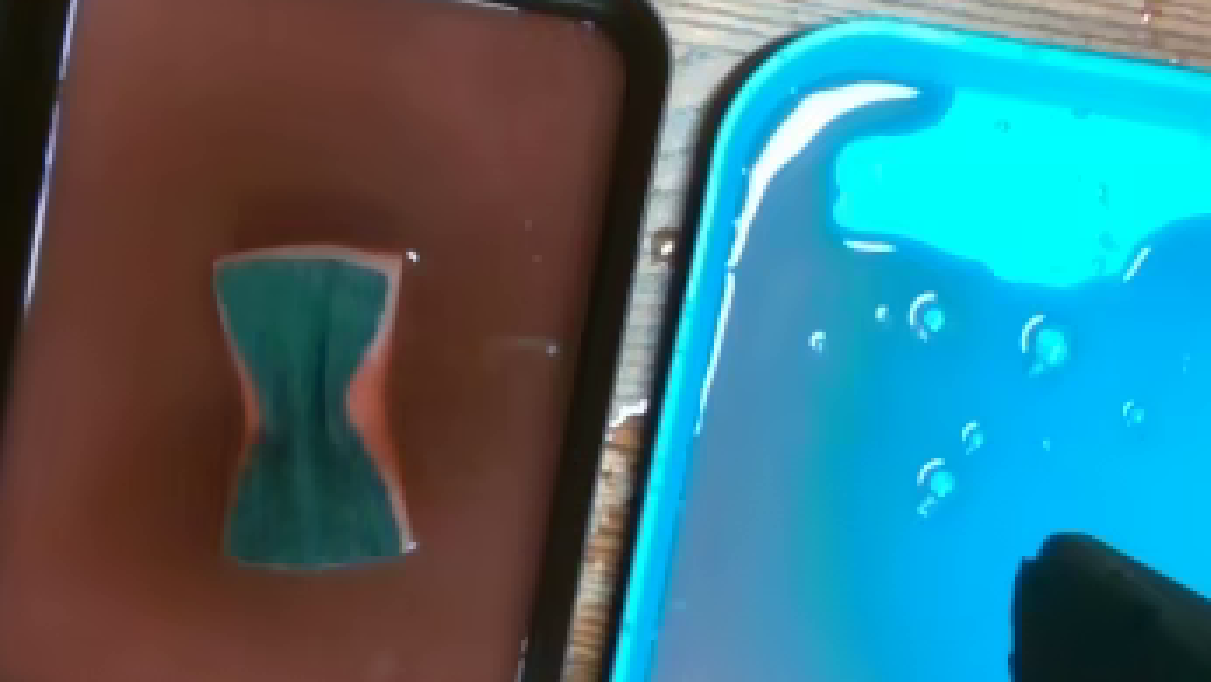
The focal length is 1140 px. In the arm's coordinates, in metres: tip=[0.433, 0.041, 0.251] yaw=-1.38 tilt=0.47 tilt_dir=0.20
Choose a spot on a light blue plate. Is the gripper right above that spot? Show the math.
Light blue plate: at (1149, 306)
Going straight down, the gripper lands at: (466, 299)
Offset right in the image ≈ 0.209 m
Offset up in the image ≈ 0.000 m
Image right, in the arm's axes = (cos(yaw), sin(yaw)) = (cos(-1.38), sin(-1.38)) = (0.190, -0.982)
Image up, in the arm's axes = (-sin(yaw), cos(yaw)) = (0.982, 0.190)
Move = offset right × image right + offset up × image up = 0.209 × (0.190, -0.982) + 0.000 × (0.982, 0.190) = (0.040, -0.205) m
Goal = tip + move = (0.433, 0.041) + (0.040, -0.205) = (0.473, -0.164) m
Distance to move = √(0.040² + (-0.205)²) = 0.209 m
Lined up (within 0.02 m)? 0.209 ≥ 0.02, so no
